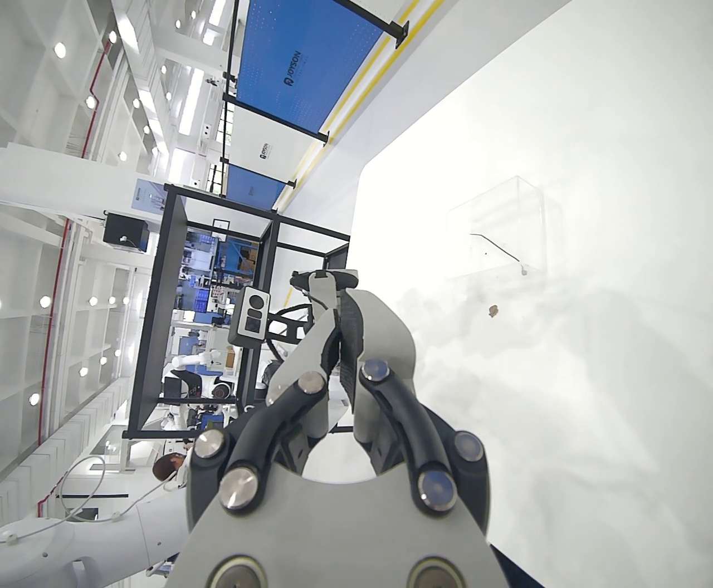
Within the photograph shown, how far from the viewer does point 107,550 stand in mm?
321

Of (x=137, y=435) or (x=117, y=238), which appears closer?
(x=137, y=435)

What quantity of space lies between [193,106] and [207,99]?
9.79 inches

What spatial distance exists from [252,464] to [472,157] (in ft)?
1.450

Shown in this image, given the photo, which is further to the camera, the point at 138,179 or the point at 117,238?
the point at 138,179

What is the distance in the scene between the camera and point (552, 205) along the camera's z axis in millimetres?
270

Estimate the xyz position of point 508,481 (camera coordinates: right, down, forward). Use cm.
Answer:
(15.7, 19.3, 26.0)

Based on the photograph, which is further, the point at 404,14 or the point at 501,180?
the point at 404,14

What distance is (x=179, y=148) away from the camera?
4.289m

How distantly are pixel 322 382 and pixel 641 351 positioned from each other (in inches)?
9.97

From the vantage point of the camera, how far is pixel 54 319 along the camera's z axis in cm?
292.8

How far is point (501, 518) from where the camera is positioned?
25.7 cm

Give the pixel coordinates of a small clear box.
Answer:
(518,201)

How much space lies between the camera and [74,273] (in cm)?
307.0

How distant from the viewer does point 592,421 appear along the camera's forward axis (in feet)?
0.686

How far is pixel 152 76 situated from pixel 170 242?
14.943 feet

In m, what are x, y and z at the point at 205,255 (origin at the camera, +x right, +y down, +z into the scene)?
(-2.084, -0.462, 3.800)

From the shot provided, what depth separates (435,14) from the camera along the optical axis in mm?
1537
